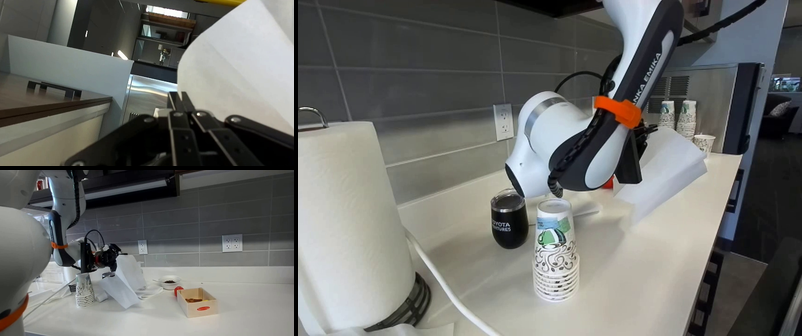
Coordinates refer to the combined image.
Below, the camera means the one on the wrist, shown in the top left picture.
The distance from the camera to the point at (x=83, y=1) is 328.6 centimeters.
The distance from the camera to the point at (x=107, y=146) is 9.6 centimeters.
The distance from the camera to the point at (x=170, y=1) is 303.2 centimeters.
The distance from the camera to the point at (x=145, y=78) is 115.5 centimeters.
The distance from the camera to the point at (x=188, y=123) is 11.7 centimeters.
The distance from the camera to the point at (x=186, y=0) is 289.9 centimeters.
